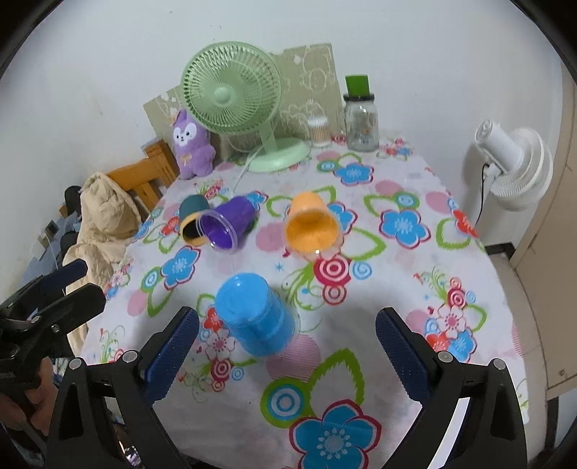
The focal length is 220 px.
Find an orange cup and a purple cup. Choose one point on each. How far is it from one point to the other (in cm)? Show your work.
Orange cup: pixel (311, 227), depth ≈ 33.8 cm
Purple cup: pixel (225, 223), depth ≈ 30.4 cm
Gap across the image ≈ 12.4 cm
Depth gap = 33.8 - 30.4 = 3.4 cm
Distance = sqrt(gap across the image^2 + depth gap^2) = sqrt(12.4^2 + 3.4^2) = 12.9 cm
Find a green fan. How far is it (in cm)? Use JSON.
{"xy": [231, 82], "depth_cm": 31.8}
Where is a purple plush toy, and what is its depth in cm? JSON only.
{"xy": [195, 152], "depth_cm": 54.8}
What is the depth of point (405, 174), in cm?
38.6
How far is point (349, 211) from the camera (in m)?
0.348
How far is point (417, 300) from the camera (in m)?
0.221
